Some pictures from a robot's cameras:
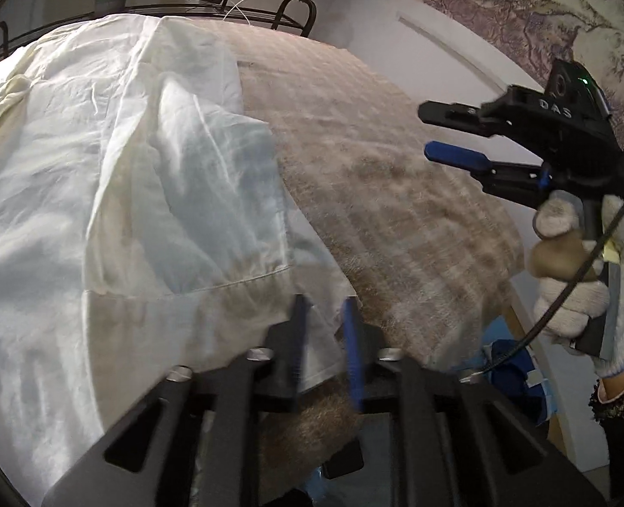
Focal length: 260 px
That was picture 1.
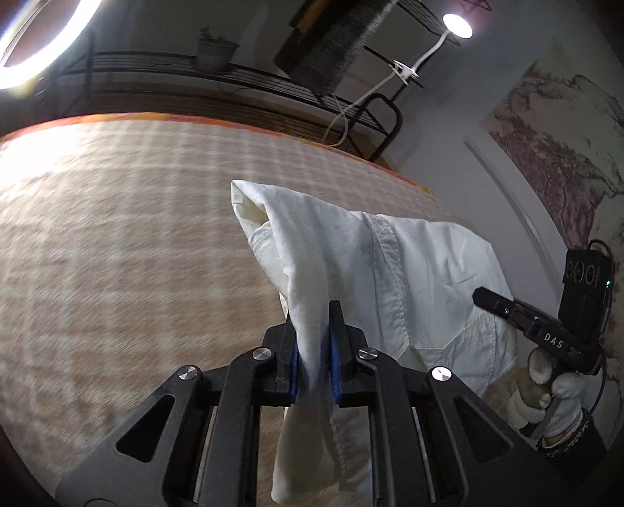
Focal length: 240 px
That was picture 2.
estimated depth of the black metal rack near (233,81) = 660mm.
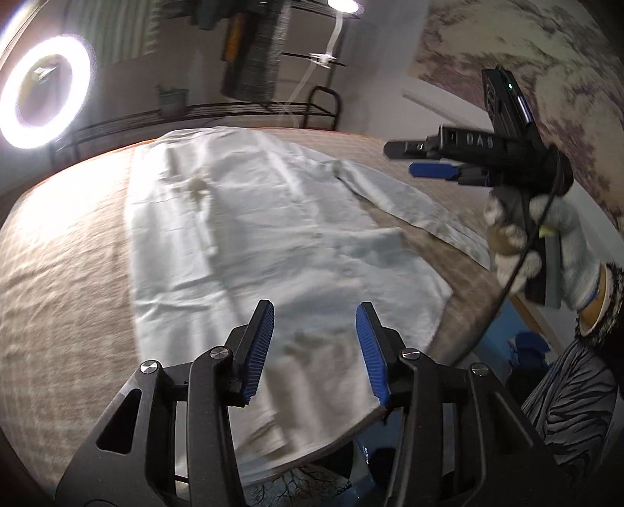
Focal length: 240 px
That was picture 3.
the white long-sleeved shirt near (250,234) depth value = 271mm.
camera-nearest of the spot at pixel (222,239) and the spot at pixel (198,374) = The spot at pixel (198,374).
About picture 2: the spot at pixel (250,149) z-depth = 311mm.
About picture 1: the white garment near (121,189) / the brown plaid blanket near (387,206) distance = 186mm.
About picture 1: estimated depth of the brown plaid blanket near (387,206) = 203mm.
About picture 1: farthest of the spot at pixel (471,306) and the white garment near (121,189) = The spot at pixel (471,306).
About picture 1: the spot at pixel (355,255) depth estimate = 161mm.
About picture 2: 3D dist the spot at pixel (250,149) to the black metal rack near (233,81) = 597mm.
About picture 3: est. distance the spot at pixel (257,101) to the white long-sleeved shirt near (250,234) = 782mm.
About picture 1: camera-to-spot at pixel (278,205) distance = 143mm.
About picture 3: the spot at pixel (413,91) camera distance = 1005mm.
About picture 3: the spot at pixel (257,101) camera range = 787mm.
